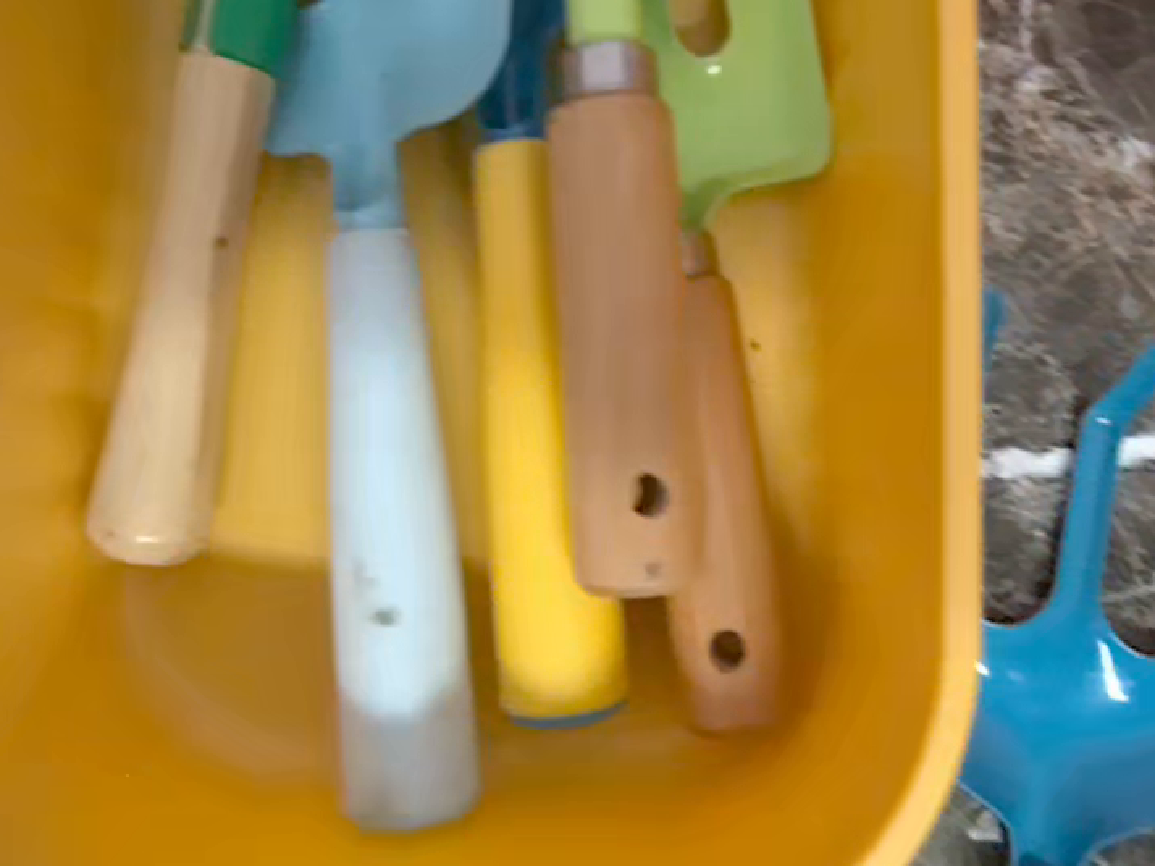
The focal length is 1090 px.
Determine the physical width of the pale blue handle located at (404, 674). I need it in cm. 2.2 cm
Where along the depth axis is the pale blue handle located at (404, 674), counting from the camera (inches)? 7.7 in
